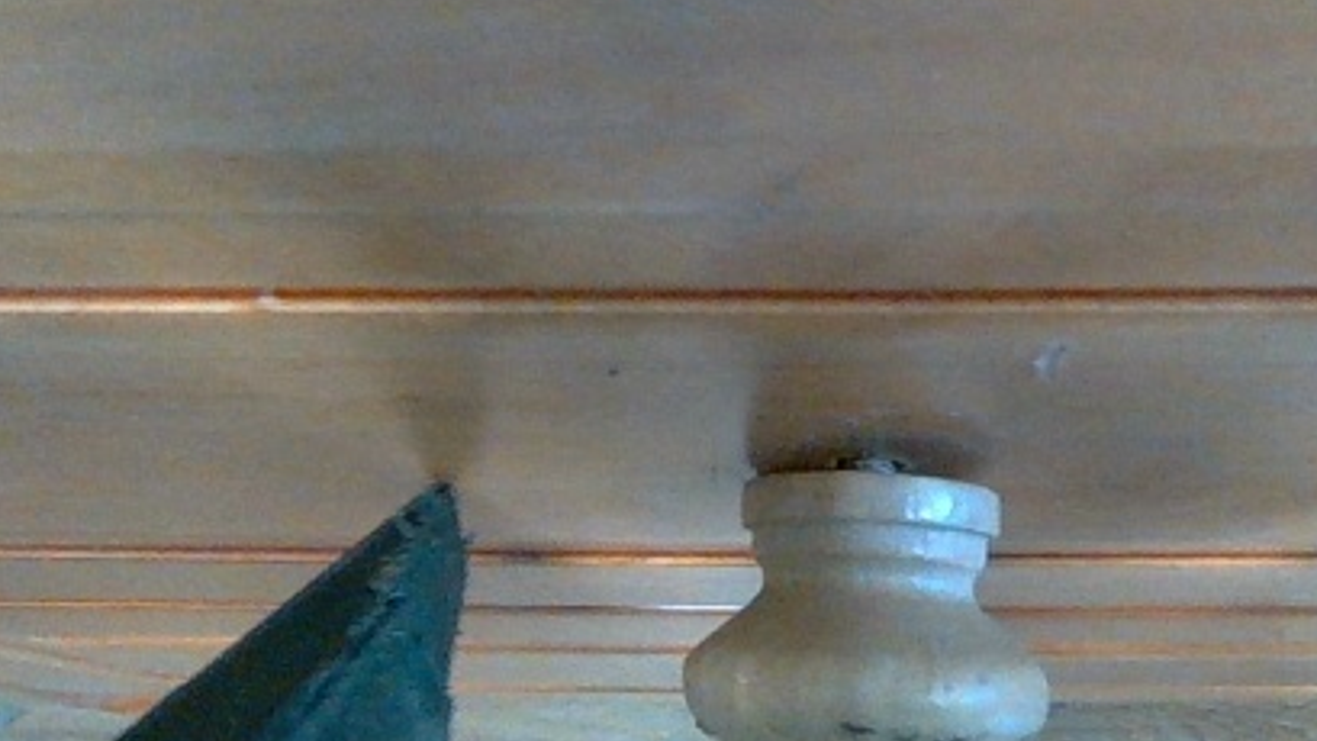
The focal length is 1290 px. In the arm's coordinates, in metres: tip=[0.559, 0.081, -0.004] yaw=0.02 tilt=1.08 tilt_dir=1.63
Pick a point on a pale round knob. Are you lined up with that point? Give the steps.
Pale round knob: pixel (871, 623)
Where the gripper would land if it went straight down: (911, 509)
Offset right in the image ≈ -0.003 m
Offset up in the image ≈ -0.011 m
Image right, in the arm's axes = (cos(yaw), sin(yaw)) = (cos(0.02), sin(0.02)) = (1.000, 0.020)
Image up, in the arm's axes = (-sin(yaw), cos(yaw)) = (-0.020, 1.000)
Move = offset right * image right + offset up * image up = -0.003 * (1.000, 0.020) + (-0.011) * (-0.020, 1.000) = (-0.003, -0.011) m
Goal = tip + move = (0.559, 0.081) + (-0.003, -0.011) = (0.556, 0.070) m
Distance to move = sqrt((-0.003)^2 + (-0.011)^2) = 0.011 m
Lined up (within 0.02 m)? 0.011 < 0.02, so yes
